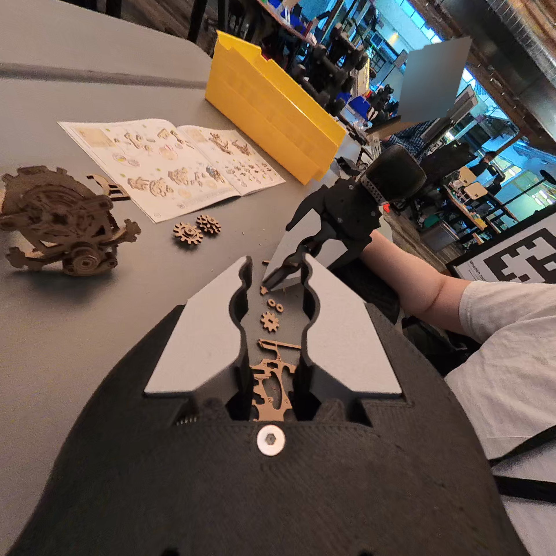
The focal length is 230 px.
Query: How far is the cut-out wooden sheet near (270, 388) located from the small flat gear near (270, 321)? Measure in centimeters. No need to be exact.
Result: Just about 7 cm.
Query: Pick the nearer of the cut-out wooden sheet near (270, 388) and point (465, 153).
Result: Closer: the cut-out wooden sheet near (270, 388)
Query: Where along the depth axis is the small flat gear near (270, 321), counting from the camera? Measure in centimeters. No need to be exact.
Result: Approximately 25 cm.
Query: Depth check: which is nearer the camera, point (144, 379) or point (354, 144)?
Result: Point (144, 379), I think.
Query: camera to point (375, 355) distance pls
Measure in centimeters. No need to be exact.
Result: 7 cm from the camera.
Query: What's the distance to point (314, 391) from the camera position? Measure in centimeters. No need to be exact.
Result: I'd estimate 7 cm.
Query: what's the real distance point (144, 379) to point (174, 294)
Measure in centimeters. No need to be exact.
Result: About 15 cm apart.
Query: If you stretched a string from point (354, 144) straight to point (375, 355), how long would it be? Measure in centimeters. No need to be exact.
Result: 160 cm or so.
